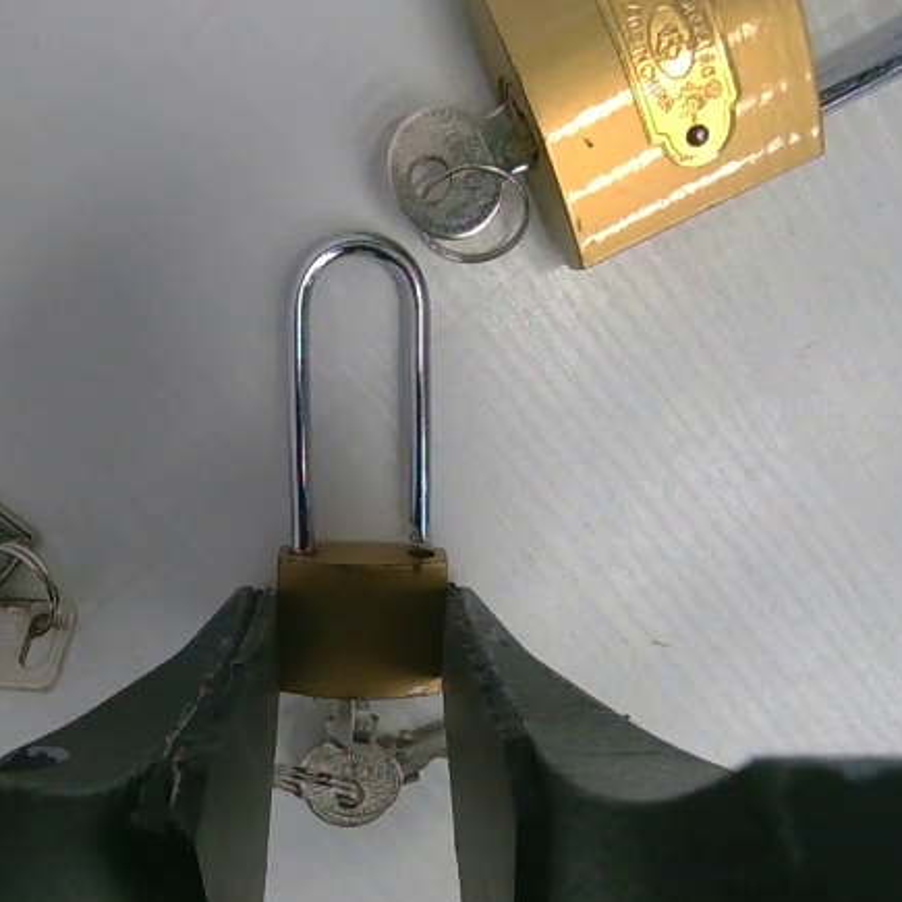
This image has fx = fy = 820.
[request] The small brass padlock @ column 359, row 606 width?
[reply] 24 millimetres
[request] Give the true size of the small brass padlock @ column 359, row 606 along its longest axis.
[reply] 79 millimetres
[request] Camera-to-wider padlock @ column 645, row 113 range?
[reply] 112 millimetres
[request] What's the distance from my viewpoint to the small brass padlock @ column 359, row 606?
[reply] 140 millimetres
